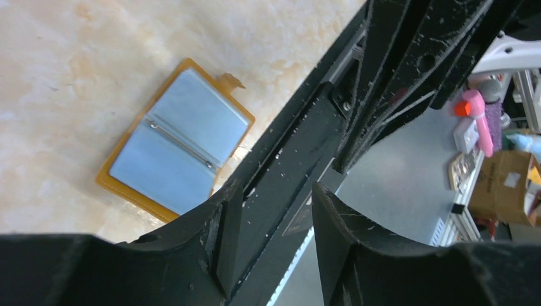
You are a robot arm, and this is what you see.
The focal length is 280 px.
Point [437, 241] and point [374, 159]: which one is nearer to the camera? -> point [374, 159]
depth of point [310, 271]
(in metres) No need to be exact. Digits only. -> 0.41
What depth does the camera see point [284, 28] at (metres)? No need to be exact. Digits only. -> 0.37
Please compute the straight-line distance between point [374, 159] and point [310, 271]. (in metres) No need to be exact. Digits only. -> 0.22
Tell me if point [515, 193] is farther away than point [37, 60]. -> yes
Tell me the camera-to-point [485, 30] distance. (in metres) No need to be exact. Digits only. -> 0.15
